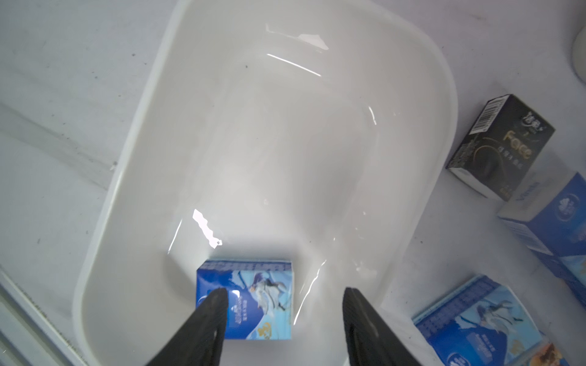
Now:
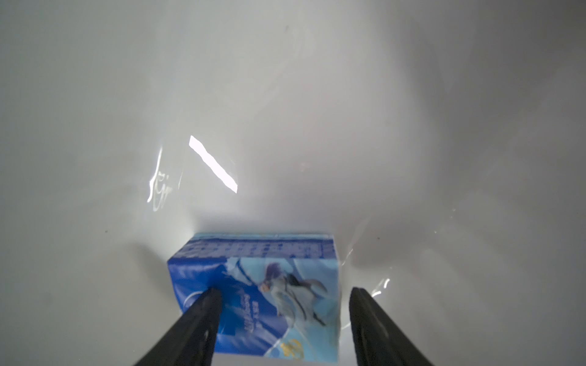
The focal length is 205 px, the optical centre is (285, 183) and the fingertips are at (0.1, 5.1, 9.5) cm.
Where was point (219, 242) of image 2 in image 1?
[225, 262]
